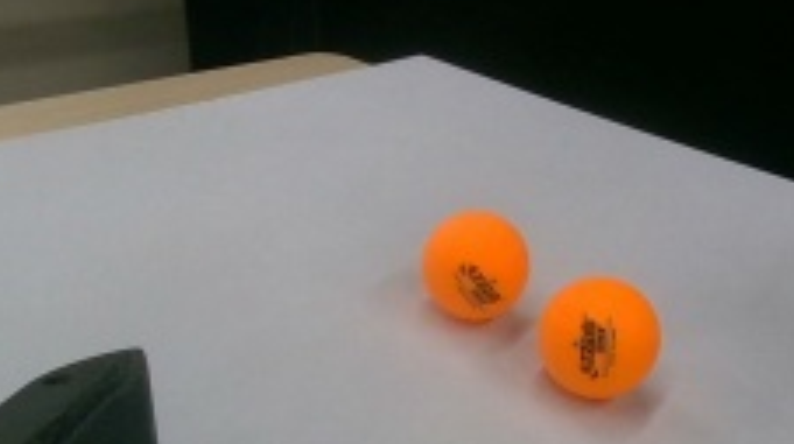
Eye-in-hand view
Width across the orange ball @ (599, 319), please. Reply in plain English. I'd say 3.7 centimeters.
